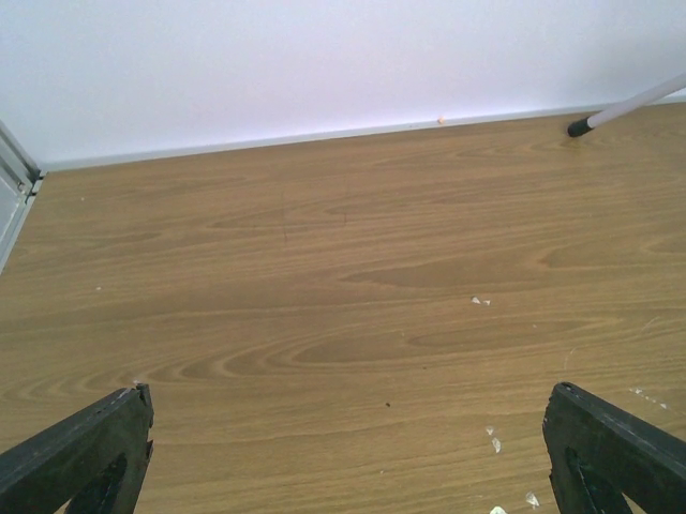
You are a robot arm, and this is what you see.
Looking through the camera, point 481,192 is about 46.3 centimetres away.
distance from point 481,192 to point 38,17 is roughly 48.3 centimetres
The range from the camera to point 656,179 is 46.5 centimetres.
In this image, the depth of point 38,17 is roughly 40.8 centimetres.
